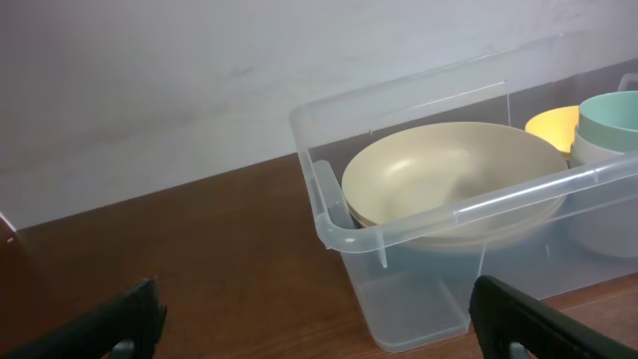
Q: Camera view: the cream bowl located at x=450, y=175 left or right of the gripper? Answer in JSON.
A: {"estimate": "right"}
Q: Forward gap along the gripper's pointing direction between gripper tips and the cream bowl located at x=450, y=175? Answer in meters. Answer in JSON.
A: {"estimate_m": 0.277}
